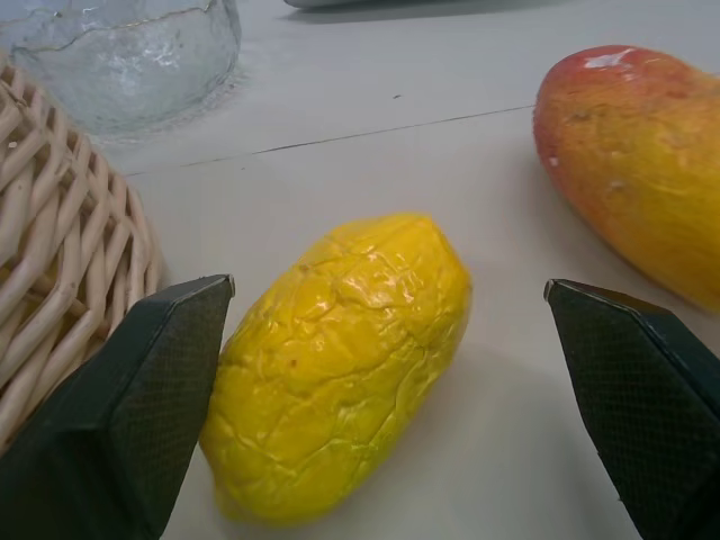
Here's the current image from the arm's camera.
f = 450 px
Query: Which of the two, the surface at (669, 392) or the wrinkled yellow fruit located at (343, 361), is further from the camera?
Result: The wrinkled yellow fruit located at (343, 361).
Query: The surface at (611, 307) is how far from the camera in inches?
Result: 3.0 inches.
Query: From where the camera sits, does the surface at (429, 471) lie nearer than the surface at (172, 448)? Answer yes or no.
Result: No.
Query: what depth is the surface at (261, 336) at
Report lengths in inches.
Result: 3.4 inches.
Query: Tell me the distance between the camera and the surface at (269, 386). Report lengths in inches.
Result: 3.2 inches.
